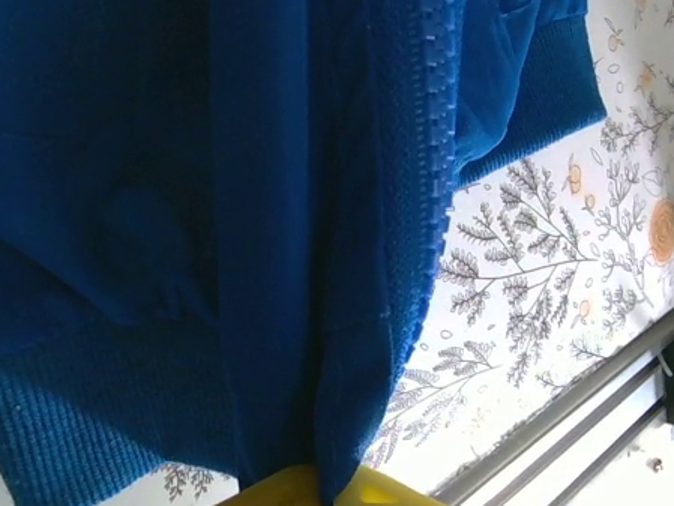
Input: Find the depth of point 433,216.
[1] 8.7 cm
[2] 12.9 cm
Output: 1
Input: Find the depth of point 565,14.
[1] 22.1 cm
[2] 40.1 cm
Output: 1
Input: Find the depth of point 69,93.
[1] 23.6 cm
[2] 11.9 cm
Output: 2
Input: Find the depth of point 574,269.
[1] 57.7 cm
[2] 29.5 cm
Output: 2
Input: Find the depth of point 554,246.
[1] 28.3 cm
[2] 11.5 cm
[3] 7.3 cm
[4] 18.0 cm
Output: 1
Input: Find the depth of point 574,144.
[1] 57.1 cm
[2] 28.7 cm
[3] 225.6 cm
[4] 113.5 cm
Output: 2
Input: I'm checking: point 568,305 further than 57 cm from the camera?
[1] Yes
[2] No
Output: 2
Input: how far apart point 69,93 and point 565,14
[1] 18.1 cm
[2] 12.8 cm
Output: 1
